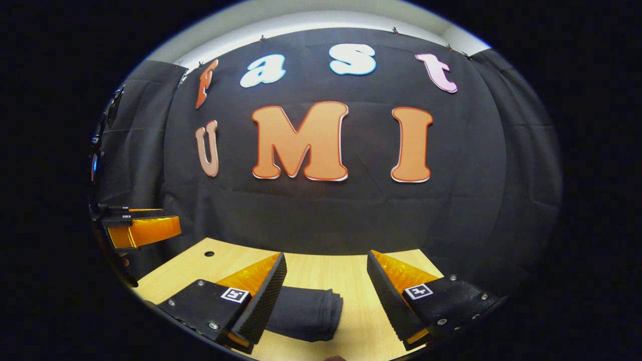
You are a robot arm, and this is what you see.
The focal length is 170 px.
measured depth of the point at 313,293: 404 mm
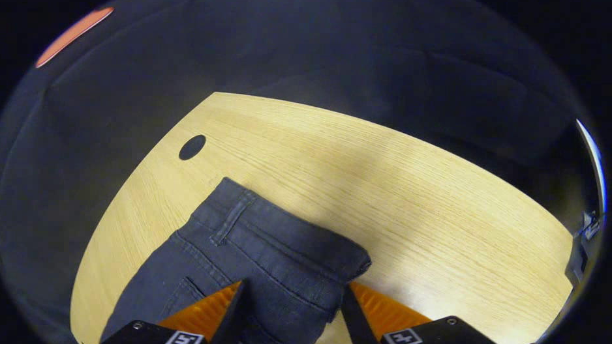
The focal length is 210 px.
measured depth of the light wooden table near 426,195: 173 mm
